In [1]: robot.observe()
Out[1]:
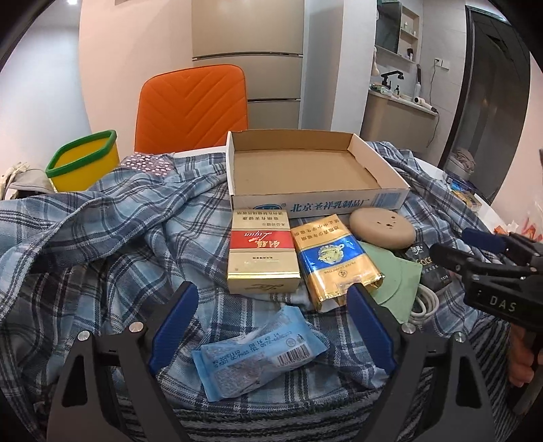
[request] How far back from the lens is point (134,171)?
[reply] I'd estimate 26.2 centimetres.
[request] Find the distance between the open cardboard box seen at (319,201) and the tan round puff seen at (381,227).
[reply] That's roughly 7.5 centimetres.
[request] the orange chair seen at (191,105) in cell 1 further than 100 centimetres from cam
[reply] No.
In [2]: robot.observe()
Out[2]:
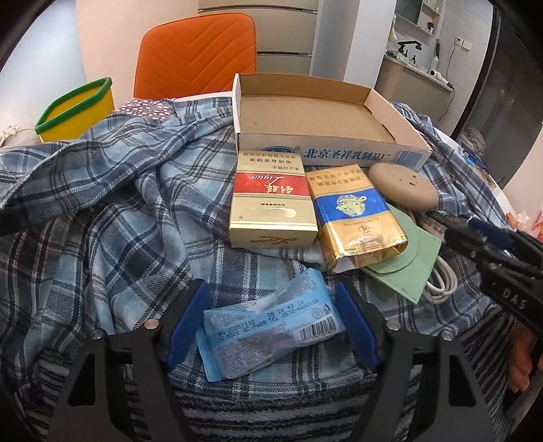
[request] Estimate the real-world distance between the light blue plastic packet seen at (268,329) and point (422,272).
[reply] Approximately 11.4 centimetres.
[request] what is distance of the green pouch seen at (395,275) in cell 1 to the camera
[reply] About 15.8 centimetres from the camera.
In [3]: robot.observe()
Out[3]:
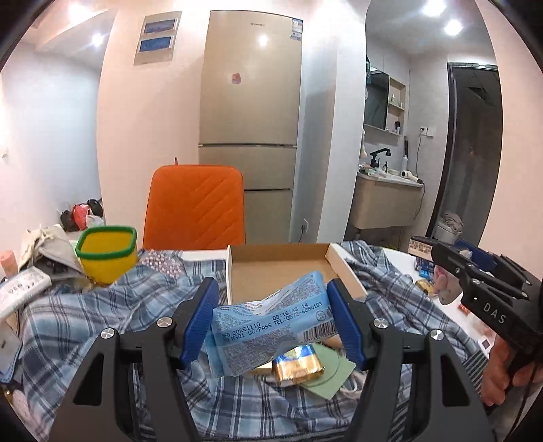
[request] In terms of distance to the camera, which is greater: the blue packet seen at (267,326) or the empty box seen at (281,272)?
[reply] The empty box is deeper.
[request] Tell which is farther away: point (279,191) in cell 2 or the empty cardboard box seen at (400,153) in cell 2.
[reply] I think the empty cardboard box seen at (400,153) in cell 2.
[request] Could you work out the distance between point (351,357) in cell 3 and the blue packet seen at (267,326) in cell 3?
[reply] Around 4.3 centimetres.
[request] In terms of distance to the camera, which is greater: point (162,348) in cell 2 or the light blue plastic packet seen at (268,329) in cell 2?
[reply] The light blue plastic packet seen at (268,329) in cell 2 is the more distant one.
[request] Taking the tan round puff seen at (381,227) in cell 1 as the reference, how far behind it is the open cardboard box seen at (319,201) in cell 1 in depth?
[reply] Estimated 3.0 centimetres.
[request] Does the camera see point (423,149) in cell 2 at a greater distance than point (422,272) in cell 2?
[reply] Yes.
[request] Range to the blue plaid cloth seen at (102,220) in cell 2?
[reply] The blue plaid cloth seen at (102,220) in cell 2 sits about 12.7 centimetres away.
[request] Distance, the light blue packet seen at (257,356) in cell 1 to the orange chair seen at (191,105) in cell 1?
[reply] Around 61.3 centimetres.
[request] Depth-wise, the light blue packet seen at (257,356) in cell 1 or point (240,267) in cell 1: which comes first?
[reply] The nearer one is the light blue packet seen at (257,356) in cell 1.
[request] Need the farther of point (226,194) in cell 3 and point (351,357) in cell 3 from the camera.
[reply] Point (226,194) in cell 3 is further.
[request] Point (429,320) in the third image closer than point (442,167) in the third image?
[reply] Yes.
